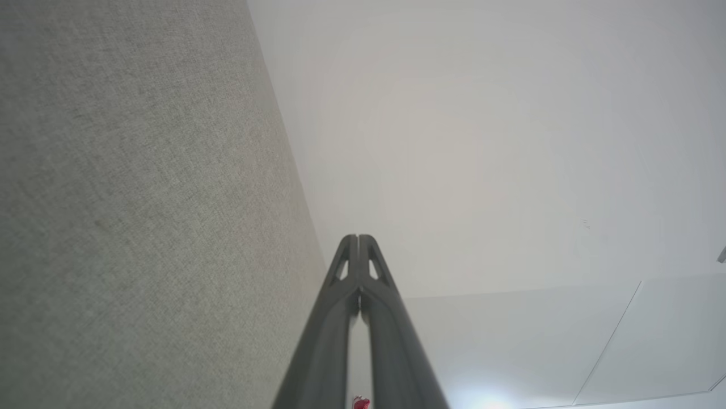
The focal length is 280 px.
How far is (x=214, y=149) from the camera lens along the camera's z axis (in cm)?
22.1

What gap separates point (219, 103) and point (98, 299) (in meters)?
0.17

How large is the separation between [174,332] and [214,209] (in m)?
0.09

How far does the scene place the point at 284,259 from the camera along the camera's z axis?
317 millimetres

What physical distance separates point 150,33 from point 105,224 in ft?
0.42

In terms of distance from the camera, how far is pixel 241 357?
217mm

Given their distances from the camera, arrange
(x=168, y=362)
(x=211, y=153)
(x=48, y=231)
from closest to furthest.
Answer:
(x=48, y=231), (x=168, y=362), (x=211, y=153)

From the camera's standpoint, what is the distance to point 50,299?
109mm

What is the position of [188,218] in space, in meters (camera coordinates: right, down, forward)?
(-0.115, 0.014, 0.185)

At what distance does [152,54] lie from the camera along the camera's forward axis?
0.574 feet

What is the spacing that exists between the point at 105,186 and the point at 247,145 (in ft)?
0.47

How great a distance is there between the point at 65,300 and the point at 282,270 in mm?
201

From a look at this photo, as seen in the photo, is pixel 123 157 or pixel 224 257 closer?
pixel 123 157

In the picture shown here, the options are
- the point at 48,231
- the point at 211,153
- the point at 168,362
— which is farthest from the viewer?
the point at 211,153

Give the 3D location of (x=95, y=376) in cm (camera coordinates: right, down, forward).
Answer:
(-12.2, 8.2, 12.0)

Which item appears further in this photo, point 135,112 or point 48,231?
point 135,112

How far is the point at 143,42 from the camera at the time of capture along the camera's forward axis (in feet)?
0.56

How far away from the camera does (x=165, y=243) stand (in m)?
0.17

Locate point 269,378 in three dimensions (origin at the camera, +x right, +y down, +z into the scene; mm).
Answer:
(-85, 166, 252)

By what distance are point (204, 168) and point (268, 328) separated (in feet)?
0.51

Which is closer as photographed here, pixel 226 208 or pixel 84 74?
pixel 84 74

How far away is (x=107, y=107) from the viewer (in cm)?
14.2

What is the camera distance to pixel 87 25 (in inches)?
5.34
